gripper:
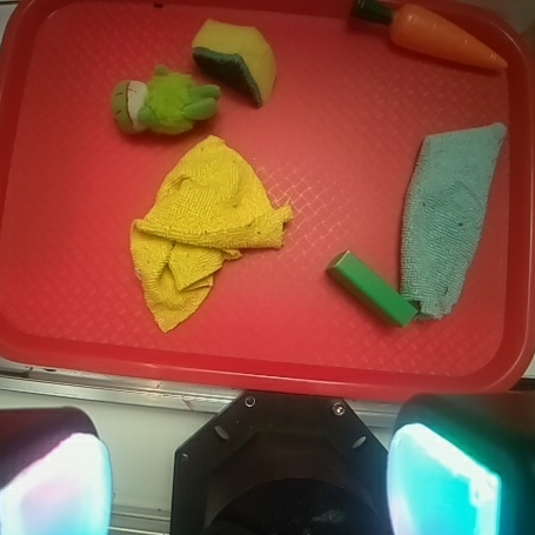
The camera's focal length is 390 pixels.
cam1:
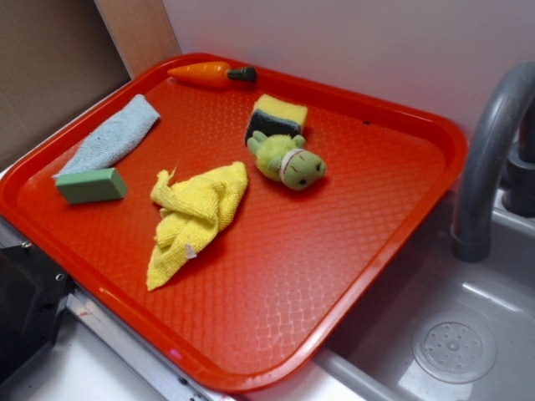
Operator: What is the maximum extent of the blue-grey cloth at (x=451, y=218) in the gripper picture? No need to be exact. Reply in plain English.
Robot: That's around 14 cm.
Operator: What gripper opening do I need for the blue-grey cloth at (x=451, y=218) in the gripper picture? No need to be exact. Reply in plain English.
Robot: It measures about 6 cm.
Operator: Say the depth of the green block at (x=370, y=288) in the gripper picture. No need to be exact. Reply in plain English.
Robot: 25 cm or so.
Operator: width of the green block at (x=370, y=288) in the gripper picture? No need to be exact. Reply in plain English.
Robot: 2 cm
